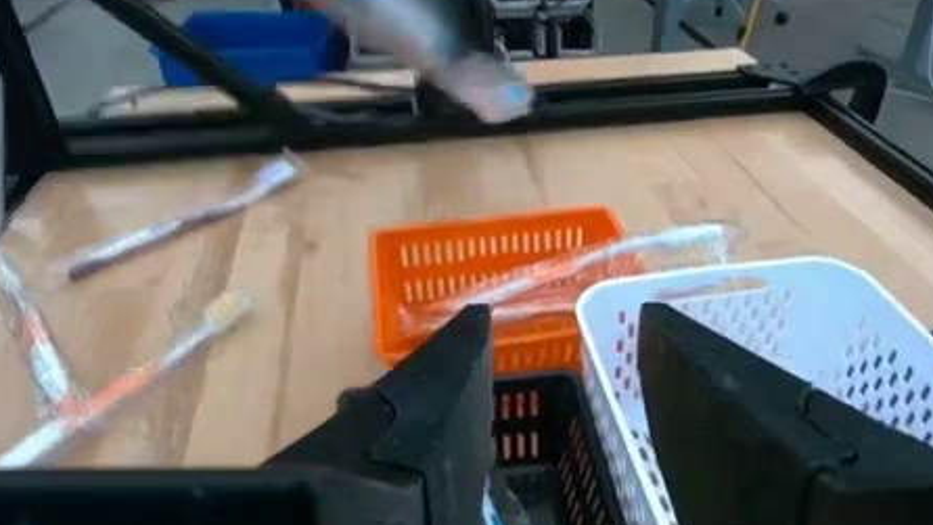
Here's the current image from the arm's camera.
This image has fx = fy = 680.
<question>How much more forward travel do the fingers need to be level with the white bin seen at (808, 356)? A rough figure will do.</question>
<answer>21 centimetres along the approach axis.</answer>
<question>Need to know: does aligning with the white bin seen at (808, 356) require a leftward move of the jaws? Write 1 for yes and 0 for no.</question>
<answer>0</answer>
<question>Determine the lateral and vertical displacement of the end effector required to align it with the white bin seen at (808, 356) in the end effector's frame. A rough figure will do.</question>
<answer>The gripper should go 15 centimetres to the right and 14 centimetres down.</answer>
